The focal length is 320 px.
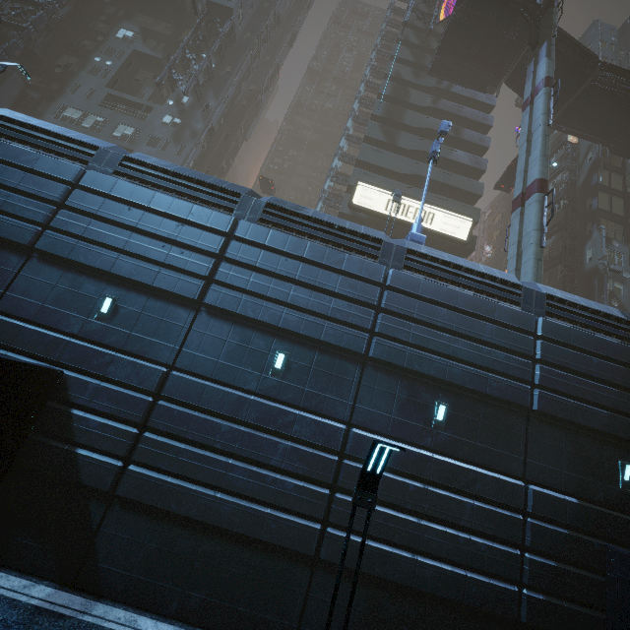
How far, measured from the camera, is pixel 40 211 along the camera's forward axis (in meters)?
11.1

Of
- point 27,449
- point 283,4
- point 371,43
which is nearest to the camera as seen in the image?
point 27,449

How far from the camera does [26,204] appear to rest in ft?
36.4

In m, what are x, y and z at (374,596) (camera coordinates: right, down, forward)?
(1.67, 7.89, 8.84)

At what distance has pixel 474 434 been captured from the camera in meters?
10.6

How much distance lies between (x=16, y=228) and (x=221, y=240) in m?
6.86

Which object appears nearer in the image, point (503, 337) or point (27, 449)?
point (27, 449)

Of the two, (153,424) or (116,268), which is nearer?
(153,424)

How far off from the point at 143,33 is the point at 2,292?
127 ft

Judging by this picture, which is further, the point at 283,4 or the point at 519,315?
the point at 283,4

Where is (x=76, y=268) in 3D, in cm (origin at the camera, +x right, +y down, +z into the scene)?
(-818, -160, 1079)

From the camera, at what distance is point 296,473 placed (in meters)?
9.41

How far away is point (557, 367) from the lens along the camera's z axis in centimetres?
1155

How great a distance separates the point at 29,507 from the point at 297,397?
7858 millimetres

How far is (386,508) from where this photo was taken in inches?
372

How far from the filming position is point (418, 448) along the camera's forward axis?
10.4m

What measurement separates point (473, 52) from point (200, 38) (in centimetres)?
2639

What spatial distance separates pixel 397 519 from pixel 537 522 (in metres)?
4.52

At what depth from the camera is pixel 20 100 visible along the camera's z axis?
29438 millimetres

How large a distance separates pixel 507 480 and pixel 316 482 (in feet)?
20.0

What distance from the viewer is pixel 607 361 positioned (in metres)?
12.0

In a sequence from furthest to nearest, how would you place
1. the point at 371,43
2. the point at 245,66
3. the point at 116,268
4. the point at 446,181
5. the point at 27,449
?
the point at 371,43, the point at 245,66, the point at 446,181, the point at 116,268, the point at 27,449

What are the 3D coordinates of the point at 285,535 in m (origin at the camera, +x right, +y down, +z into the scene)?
(-0.82, 6.20, 8.88)
